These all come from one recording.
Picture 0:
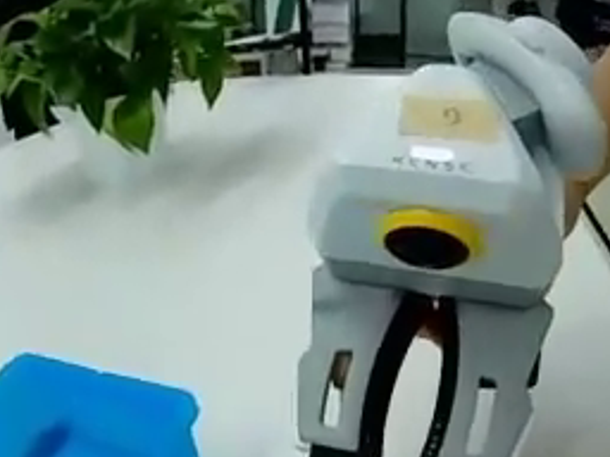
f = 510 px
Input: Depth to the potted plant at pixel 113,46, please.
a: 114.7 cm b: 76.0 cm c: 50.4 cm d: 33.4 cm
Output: c
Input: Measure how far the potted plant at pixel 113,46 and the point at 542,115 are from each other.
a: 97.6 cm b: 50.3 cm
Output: b
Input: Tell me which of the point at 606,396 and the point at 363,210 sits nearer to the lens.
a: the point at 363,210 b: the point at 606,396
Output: a
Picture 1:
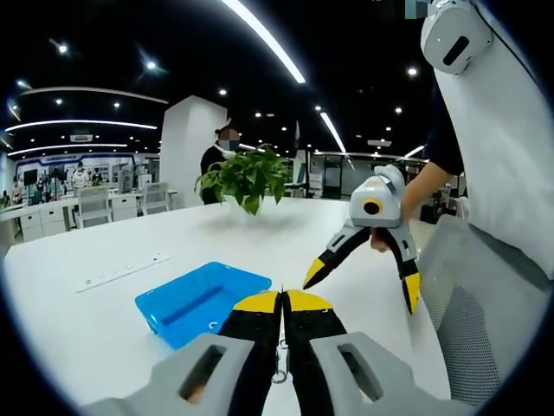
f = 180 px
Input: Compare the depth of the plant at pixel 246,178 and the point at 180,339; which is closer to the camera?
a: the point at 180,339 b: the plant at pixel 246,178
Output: a
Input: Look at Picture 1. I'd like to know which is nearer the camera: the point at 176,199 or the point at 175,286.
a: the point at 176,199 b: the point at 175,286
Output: b
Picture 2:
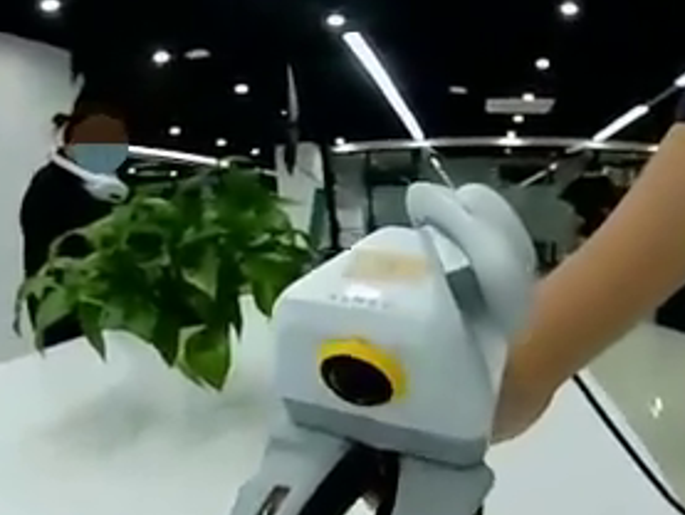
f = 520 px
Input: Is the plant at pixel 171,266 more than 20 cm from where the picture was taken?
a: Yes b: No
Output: a
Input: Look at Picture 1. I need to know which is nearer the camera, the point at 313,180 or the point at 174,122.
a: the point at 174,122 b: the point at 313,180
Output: a
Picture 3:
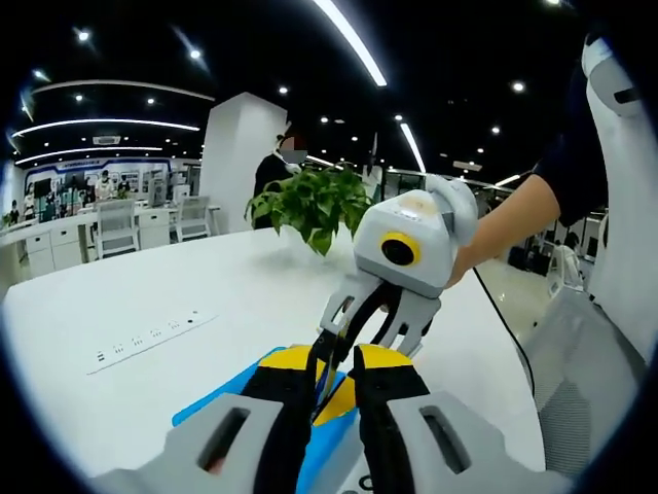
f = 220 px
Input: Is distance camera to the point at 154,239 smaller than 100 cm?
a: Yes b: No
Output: b
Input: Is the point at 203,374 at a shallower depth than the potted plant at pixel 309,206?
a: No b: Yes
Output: b
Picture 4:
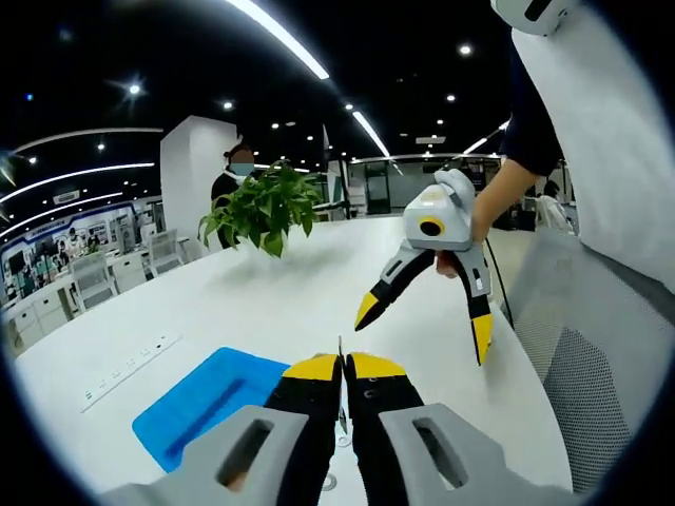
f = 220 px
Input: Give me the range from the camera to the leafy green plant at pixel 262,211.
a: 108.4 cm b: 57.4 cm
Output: b
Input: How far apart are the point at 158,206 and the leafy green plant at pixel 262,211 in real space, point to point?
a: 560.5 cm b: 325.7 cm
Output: a
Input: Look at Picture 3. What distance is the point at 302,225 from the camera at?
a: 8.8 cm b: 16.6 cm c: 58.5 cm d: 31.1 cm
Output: c
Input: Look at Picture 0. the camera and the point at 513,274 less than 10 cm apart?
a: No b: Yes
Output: a
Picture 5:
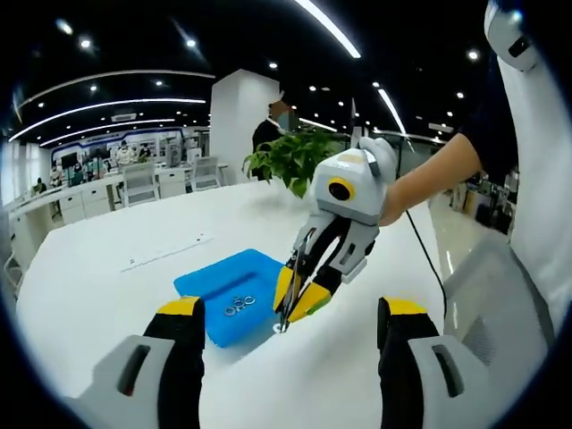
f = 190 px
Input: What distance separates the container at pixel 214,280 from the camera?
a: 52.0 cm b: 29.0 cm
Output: b
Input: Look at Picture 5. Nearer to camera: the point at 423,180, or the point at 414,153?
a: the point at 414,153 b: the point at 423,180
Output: b
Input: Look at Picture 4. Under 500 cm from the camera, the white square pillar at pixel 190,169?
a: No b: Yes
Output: b
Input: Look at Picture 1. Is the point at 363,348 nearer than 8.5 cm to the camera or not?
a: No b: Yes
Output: b
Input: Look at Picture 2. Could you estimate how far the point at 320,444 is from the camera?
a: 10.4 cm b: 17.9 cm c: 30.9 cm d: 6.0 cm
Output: b
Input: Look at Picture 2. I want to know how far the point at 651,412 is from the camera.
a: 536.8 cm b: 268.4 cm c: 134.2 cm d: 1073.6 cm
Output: b
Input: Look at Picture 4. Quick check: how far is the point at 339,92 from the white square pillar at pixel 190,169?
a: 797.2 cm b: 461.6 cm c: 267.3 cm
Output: c
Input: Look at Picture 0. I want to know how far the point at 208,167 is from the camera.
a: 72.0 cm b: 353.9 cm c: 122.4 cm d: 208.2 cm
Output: a
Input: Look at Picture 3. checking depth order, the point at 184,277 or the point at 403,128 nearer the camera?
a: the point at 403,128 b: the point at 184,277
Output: b
